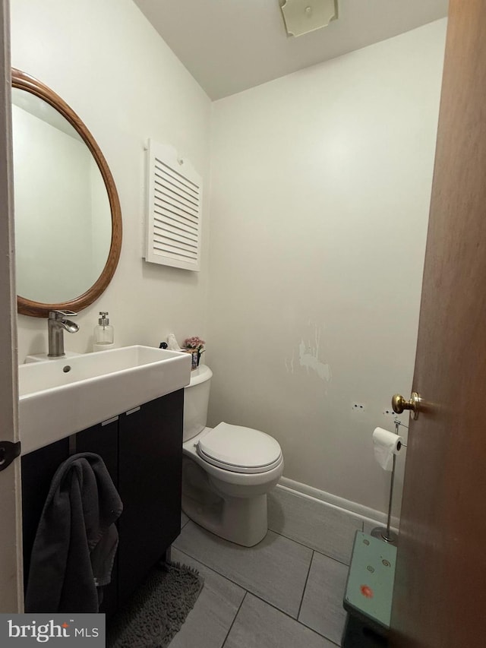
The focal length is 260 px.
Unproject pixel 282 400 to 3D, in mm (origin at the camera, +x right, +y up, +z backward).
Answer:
(246, -482, -1634)

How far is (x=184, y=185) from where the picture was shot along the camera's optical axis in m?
1.48

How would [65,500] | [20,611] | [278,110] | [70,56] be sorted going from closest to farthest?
[20,611], [65,500], [70,56], [278,110]

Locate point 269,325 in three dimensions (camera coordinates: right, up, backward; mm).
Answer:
(170, -10, -1636)

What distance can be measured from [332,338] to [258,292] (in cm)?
53

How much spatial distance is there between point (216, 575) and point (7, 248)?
1418 millimetres

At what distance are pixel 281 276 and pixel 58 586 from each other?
150cm

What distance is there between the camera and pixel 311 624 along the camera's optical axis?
3.17 ft

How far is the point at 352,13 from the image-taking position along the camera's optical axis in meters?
1.18

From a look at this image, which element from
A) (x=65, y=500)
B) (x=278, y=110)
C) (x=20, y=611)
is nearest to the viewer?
(x=20, y=611)

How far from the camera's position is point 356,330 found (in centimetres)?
143

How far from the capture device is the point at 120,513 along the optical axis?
71cm

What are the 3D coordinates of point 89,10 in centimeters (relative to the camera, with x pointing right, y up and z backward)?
(-60, 123, -102)

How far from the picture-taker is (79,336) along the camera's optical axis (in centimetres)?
107

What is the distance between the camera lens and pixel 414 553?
0.59 m

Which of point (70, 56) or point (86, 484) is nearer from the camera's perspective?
point (86, 484)

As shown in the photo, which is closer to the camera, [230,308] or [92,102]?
[92,102]

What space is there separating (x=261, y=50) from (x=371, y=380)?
1847 mm

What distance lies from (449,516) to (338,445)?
3.98 ft

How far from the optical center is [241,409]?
5.75 feet

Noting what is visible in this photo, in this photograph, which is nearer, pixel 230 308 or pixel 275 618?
pixel 275 618

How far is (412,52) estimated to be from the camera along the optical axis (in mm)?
1234

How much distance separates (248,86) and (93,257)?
1.43m
